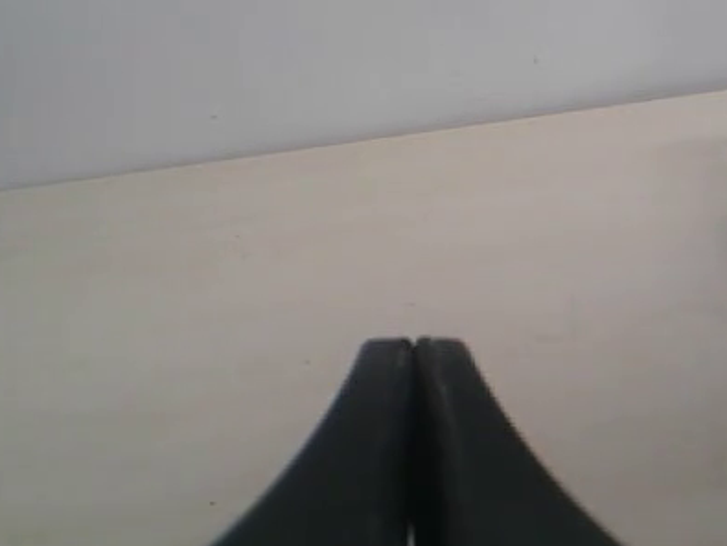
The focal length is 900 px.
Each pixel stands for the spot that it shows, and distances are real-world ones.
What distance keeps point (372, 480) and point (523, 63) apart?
643mm

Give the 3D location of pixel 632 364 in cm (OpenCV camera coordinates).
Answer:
(13.1, 4.4, 44.3)

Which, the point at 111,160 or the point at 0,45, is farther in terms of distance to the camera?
the point at 111,160

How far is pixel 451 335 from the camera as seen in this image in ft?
1.566

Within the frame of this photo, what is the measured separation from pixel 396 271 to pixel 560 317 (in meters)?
0.104

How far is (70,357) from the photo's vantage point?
1.642 feet

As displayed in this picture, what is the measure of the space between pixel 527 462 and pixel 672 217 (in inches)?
19.63

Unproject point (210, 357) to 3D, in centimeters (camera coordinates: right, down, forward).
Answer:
(-7.9, 4.3, 48.6)

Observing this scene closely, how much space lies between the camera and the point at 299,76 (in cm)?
67.3

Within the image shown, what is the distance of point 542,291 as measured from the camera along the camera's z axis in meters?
0.501

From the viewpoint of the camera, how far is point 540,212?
0.575 m

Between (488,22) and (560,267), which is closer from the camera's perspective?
(560,267)

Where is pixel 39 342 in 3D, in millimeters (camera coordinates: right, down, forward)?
(-176, 37, 515)

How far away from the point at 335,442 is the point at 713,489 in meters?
0.327

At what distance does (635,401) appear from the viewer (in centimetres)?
42.2

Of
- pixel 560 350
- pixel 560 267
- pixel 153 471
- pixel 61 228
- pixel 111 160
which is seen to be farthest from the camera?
pixel 111 160

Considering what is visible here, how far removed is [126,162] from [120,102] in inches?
1.99

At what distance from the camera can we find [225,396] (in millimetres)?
458

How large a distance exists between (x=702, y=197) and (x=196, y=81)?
366mm

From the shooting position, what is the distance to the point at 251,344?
0.491 m

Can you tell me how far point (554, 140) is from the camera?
26.05 inches

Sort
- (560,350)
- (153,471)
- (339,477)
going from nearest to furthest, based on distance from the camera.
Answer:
1. (339,477)
2. (153,471)
3. (560,350)

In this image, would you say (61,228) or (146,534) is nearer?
(146,534)
